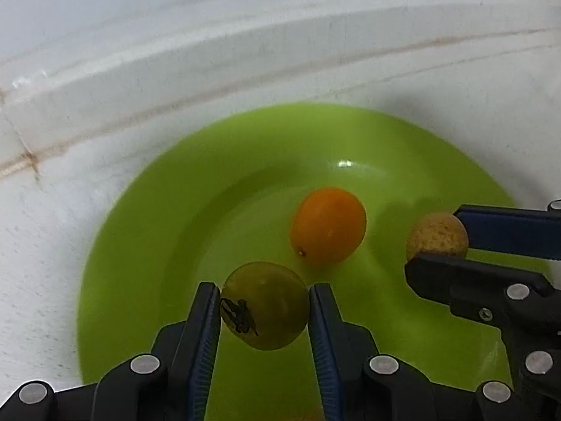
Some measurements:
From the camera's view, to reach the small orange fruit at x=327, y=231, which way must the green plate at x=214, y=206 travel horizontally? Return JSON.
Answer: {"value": "right"}
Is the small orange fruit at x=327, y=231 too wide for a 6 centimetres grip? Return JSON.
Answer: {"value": false}
